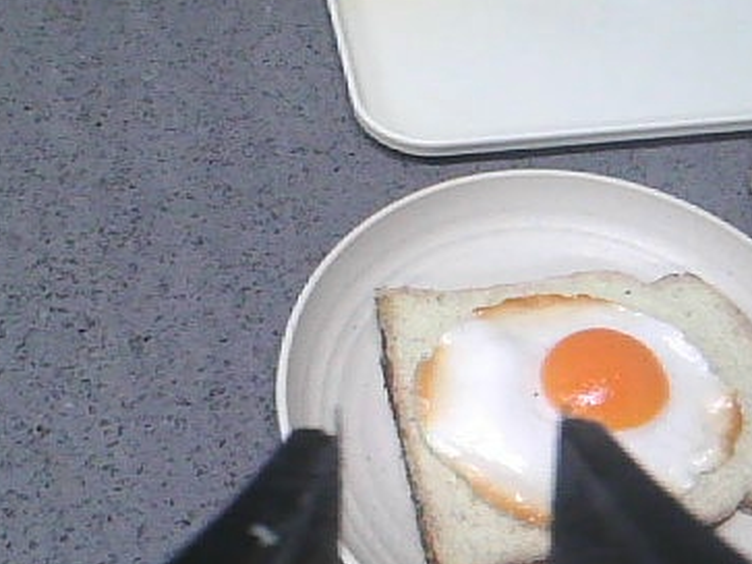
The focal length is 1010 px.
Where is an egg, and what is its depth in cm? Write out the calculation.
Position in the image: (529, 361)
Endpoints: (423, 435), (712, 369)
Apparent size = sqrt((712 - 423)**2 + (435 - 369)**2) = 296 px
Physical size ~ 10.2 cm
Depth = focal length * physical size / apparent size = 1010 * 10.2 / 296 = 34.8 cm
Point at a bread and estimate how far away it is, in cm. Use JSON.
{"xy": [473, 542], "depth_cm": 30.2}
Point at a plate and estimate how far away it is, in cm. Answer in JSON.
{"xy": [506, 224], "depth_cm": 39.7}
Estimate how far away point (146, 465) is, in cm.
32.6
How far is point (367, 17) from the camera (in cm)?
49.1
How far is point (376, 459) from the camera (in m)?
0.333
